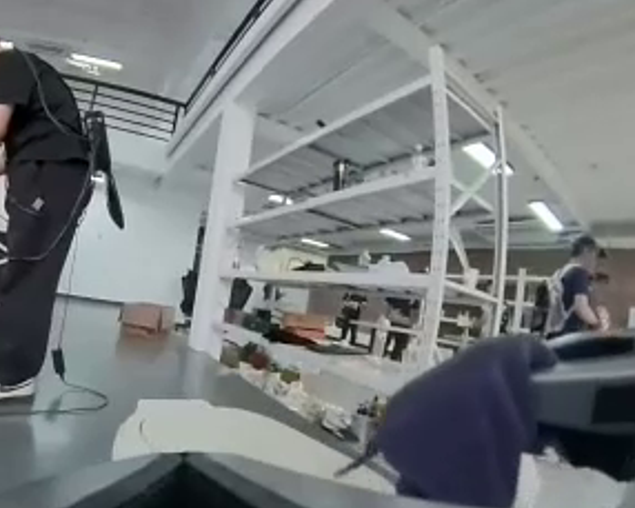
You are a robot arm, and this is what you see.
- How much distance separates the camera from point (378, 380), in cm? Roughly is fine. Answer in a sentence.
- The distance between the lens and point (378, 380) is 141 centimeters.
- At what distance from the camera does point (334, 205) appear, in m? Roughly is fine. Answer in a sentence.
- The depth of point (334, 205) is 1.98 meters.
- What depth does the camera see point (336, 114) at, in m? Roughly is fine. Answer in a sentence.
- From the lens, point (336, 114) is about 3.69 meters away.
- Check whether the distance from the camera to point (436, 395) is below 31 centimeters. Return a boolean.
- True
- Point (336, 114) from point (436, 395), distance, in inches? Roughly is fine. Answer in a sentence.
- The straight-line distance between point (336, 114) and point (436, 395) is 152 inches.
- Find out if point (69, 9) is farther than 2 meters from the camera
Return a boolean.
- True
